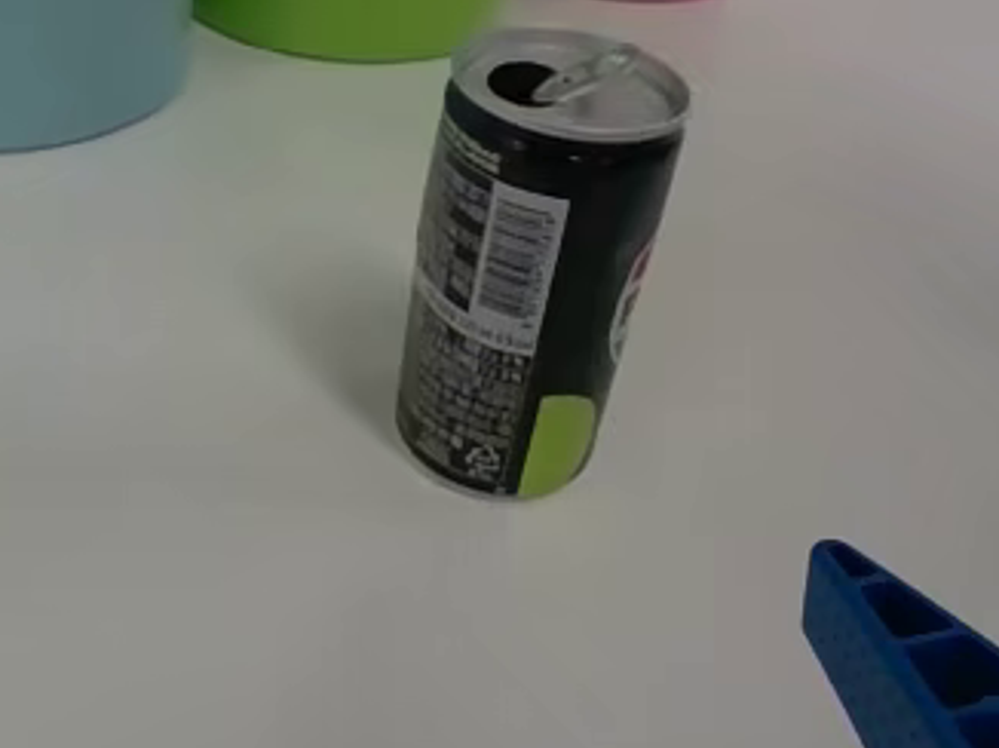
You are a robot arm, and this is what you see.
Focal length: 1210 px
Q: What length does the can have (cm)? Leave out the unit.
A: 11.2
